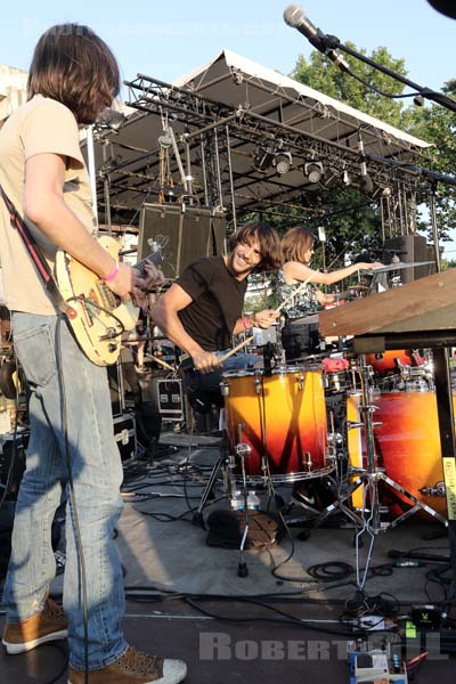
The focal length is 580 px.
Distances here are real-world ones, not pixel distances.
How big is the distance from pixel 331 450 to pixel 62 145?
240 cm

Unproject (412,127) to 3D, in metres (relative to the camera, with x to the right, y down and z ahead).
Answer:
(7.04, -8.22, 22.08)

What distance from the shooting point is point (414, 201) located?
52.3ft

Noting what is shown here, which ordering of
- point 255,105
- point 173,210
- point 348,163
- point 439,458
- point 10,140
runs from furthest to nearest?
point 348,163 → point 255,105 → point 173,210 → point 439,458 → point 10,140

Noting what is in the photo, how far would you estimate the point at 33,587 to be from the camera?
2010 millimetres

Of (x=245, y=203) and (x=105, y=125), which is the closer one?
(x=105, y=125)

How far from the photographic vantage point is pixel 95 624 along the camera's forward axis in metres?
1.71

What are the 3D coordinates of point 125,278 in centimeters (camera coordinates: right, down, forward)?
(-33, -20, 186)

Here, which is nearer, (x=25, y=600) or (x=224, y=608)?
(x=25, y=600)

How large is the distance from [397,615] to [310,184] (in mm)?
14672

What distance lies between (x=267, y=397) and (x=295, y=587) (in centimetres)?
100

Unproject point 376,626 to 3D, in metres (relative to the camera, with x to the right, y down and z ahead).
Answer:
(0.53, 1.02, 2.07)

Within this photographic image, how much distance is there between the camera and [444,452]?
2090mm

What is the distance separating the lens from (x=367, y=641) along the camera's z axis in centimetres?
189

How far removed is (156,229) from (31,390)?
6994mm

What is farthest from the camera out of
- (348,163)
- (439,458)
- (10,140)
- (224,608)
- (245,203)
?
(245,203)

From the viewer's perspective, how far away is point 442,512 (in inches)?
120

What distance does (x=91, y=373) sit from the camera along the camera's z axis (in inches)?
71.4

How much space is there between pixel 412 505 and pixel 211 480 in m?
1.22

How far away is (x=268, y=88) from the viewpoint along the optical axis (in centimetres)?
1013

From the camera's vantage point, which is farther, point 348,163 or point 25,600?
point 348,163

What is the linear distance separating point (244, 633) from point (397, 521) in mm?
1218

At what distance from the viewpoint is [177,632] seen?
2.17 meters
